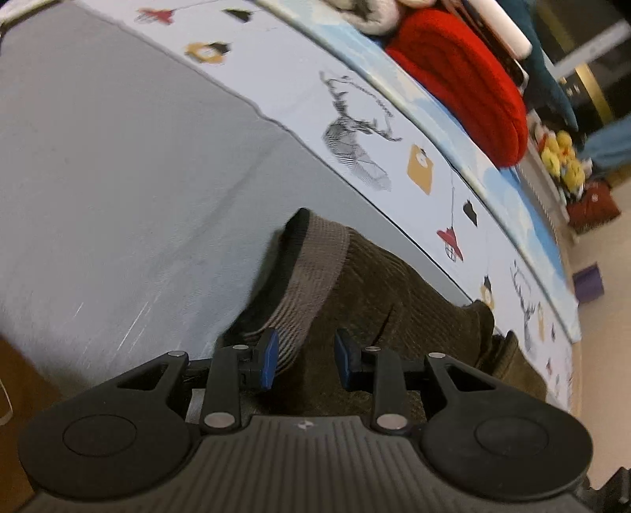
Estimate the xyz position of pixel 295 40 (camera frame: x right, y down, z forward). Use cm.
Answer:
(-2.4, -43.3, 45.0)

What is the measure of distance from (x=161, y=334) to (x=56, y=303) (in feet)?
0.282

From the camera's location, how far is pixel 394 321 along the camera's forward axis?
0.252 metres

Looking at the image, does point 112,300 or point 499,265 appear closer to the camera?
point 112,300

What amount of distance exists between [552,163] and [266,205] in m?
1.600

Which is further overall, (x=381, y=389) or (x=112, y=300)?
(x=112, y=300)

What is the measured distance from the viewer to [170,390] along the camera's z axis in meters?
0.069

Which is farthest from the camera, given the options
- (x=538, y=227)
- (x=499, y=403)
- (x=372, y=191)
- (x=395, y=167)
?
(x=538, y=227)

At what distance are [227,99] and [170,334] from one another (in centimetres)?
27.1

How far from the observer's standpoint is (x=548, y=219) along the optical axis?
125.6 centimetres

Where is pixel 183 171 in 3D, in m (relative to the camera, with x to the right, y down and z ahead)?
(-0.115, -0.085, 0.246)

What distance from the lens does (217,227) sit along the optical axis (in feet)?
0.809

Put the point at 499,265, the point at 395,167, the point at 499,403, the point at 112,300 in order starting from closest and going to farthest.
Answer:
the point at 499,403
the point at 112,300
the point at 395,167
the point at 499,265

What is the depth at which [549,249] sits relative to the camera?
1.041m

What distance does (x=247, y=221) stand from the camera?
26.5 centimetres

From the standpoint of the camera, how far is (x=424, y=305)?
0.288 metres

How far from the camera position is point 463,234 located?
0.507 meters

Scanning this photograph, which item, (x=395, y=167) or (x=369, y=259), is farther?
(x=395, y=167)

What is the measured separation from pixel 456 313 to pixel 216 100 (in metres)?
0.383

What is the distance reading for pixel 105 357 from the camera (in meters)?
0.162

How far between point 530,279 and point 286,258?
2.778ft

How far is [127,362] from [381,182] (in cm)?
38.1

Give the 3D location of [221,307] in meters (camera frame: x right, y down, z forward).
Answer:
(-0.069, 0.035, 0.225)
